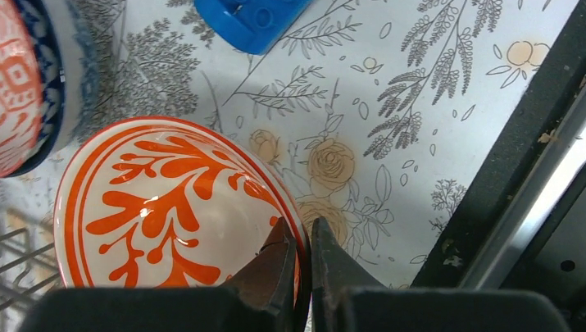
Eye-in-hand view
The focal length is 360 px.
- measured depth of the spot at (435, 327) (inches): 1.2
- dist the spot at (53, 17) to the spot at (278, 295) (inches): 6.4
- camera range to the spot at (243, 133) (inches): 8.1
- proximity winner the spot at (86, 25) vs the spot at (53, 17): spot at (53, 17)
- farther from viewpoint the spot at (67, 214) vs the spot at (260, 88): spot at (260, 88)
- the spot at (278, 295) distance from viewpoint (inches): 2.8
